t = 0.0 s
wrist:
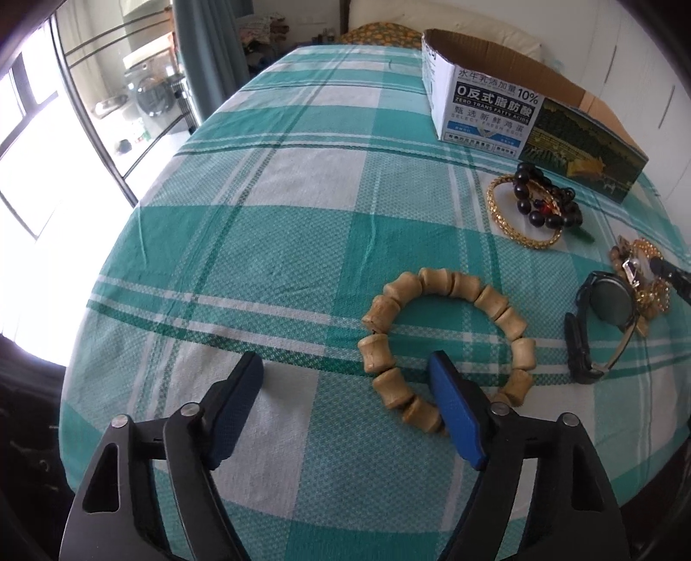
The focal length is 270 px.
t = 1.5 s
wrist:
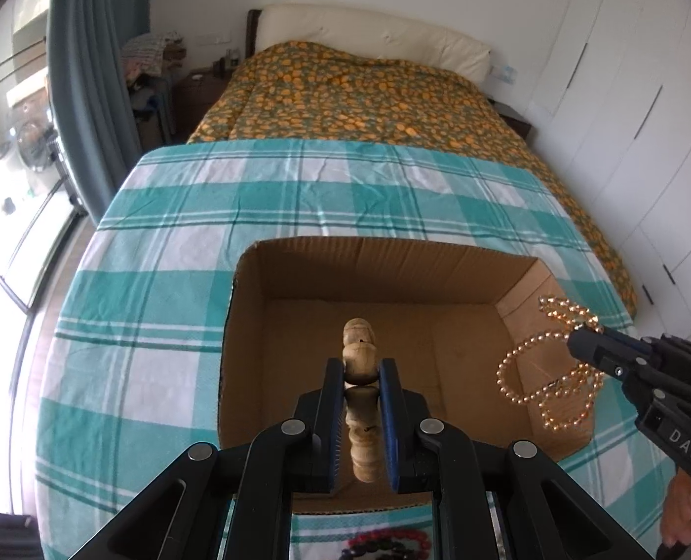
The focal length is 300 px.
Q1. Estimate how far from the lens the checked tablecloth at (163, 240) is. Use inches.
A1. 13.5in

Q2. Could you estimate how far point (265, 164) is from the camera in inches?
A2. 18.4in

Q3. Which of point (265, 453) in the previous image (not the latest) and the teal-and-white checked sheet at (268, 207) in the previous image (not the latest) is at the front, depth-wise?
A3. point (265, 453) in the previous image (not the latest)

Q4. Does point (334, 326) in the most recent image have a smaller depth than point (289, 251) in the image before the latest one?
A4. no

